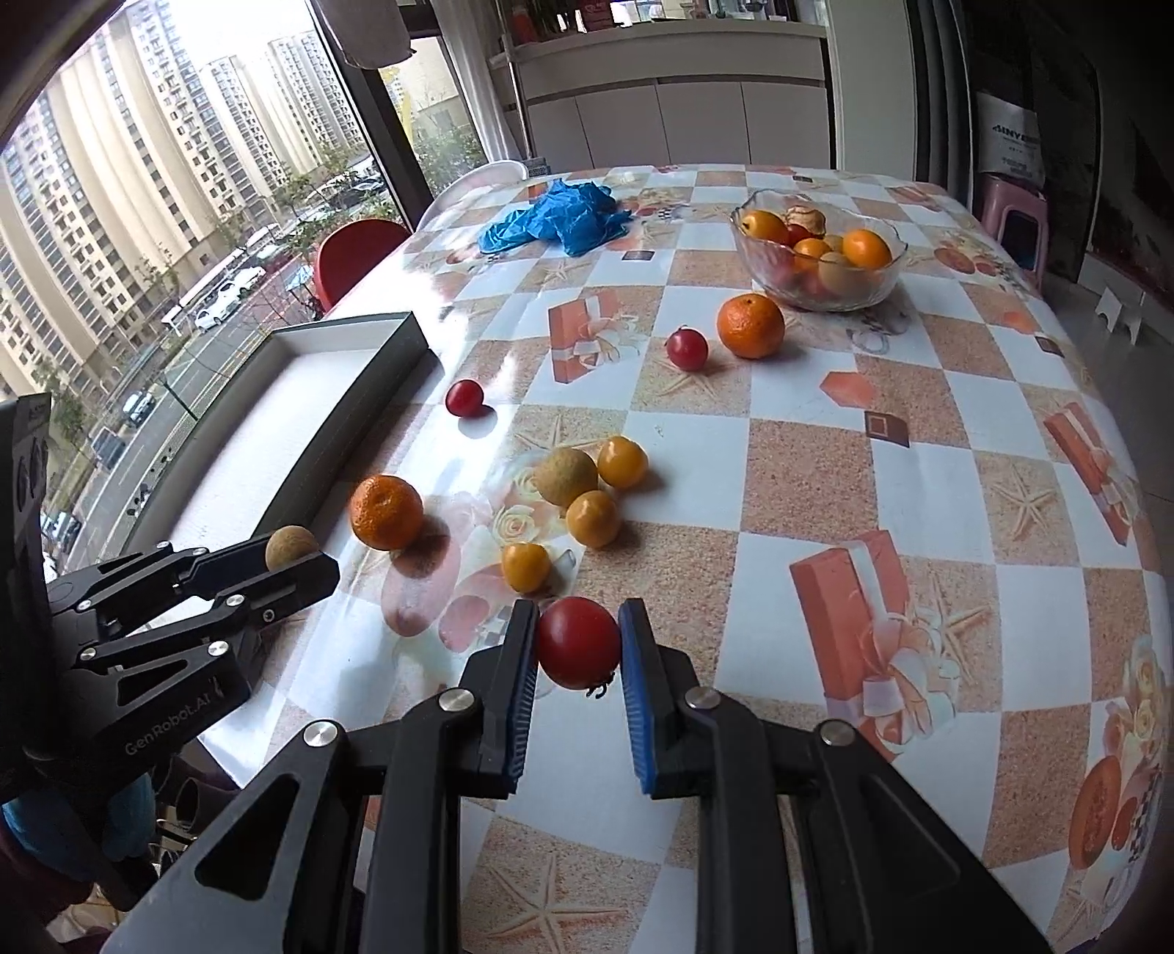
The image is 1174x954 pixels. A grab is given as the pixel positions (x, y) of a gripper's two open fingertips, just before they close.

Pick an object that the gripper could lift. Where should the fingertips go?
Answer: [[343, 527], [459, 533]]

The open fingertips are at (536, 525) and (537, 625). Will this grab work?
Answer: Yes

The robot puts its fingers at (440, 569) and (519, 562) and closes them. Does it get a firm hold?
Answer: No

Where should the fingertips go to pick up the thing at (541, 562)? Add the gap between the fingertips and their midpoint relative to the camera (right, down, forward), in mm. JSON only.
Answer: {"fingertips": [[488, 576], [577, 570]], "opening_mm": 39, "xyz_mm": [-19, 30, 185]}

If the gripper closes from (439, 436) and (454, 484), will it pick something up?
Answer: No

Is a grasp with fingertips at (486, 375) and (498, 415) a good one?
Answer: No

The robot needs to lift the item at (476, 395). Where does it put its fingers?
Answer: [[418, 421], [519, 379]]

